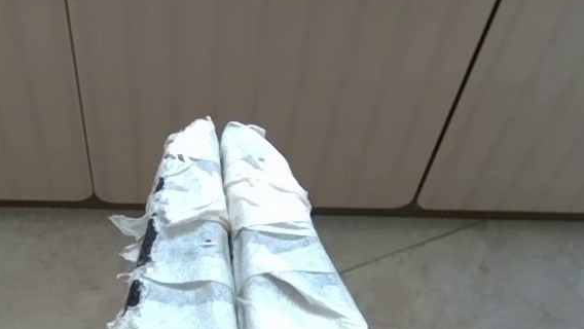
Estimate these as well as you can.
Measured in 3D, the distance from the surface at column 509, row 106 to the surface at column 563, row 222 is 0.29 m.
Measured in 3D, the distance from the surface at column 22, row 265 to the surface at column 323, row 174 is 0.42 m.
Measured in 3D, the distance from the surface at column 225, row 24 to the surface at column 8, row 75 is 0.25 m.
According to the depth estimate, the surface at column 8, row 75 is 0.70 m from the camera.
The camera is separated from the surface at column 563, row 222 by 1.03 m.
